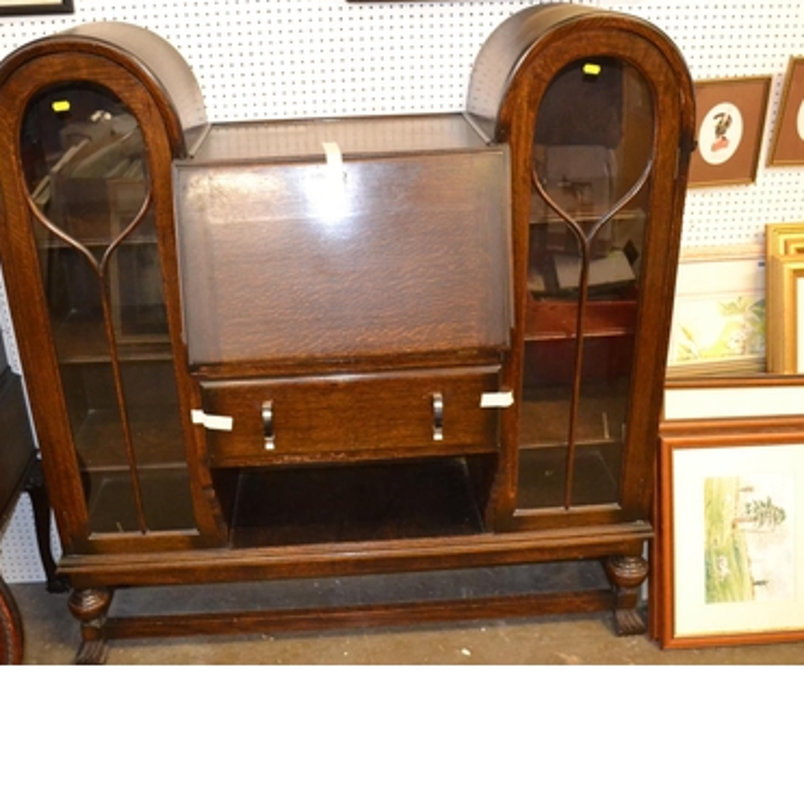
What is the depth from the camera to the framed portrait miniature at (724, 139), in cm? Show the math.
Edge pixels: (733, 78), (725, 187)
Real size across the view ≈ 28.7 cm
Apparent size = sqrt((733 - 725)^2 + (187 - 78)^2) = 109 px
Focal length ≈ 860 px
Distance from the camera = focal length * real size / apparent size = 860 * 28.7 / 109 = 226.4 cm
